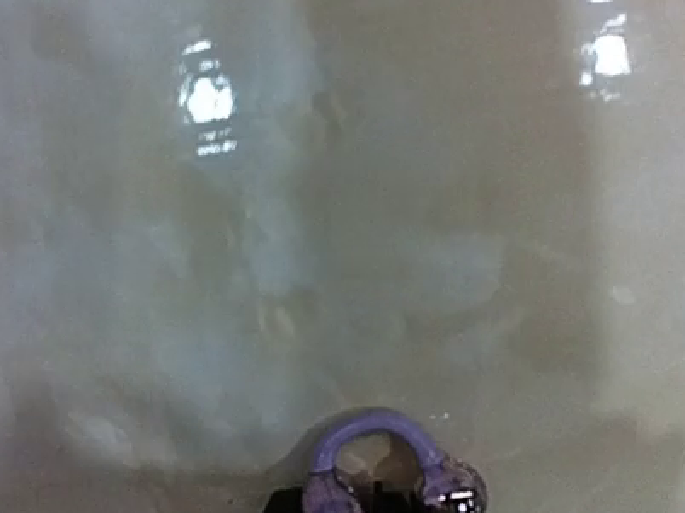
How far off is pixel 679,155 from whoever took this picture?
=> Approximately 3.3 in.
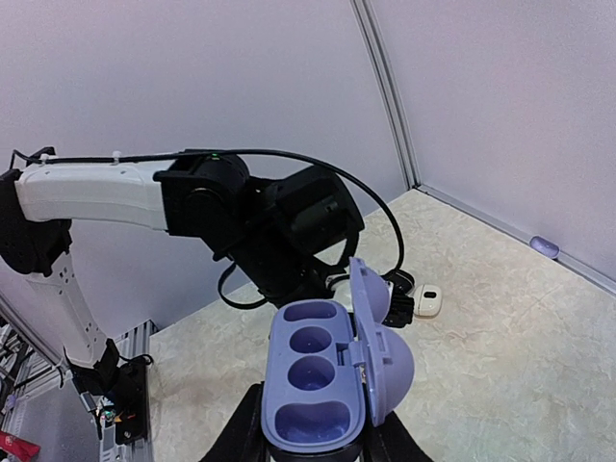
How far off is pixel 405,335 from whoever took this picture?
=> Approximately 17.4 in.
